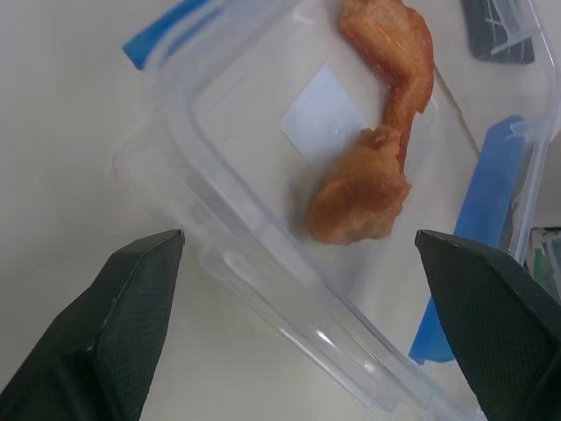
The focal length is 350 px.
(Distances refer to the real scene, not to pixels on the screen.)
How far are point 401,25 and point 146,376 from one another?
18.3cm

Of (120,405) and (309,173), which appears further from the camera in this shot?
(309,173)

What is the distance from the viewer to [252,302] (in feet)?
0.368

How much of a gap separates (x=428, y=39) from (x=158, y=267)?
7.04 inches

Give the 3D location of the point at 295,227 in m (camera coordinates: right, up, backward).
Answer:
(0.006, -0.006, -0.138)

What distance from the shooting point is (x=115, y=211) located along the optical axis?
0.099 metres

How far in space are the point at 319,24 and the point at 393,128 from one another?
0.058m

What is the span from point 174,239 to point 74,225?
30mm

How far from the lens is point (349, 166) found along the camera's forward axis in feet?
0.474

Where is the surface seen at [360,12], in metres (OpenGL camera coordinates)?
(0.038, 0.094, -0.162)

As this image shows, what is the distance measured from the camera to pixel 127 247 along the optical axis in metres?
0.077

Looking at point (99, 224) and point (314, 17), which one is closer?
point (99, 224)

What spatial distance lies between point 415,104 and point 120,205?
0.494 feet

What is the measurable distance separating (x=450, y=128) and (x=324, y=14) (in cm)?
10.9

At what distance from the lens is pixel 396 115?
0.175m

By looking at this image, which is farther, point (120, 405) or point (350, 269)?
point (350, 269)

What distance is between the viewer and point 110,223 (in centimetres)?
9.8

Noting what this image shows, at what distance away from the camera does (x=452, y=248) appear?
0.273 feet

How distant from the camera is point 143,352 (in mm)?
68

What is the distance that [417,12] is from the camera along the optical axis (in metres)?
0.182

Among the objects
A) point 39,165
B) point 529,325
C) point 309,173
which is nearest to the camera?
point 529,325

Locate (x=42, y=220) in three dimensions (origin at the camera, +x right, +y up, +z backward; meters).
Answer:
(-0.063, -0.002, -0.090)

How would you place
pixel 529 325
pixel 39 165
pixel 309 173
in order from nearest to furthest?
1. pixel 529 325
2. pixel 39 165
3. pixel 309 173
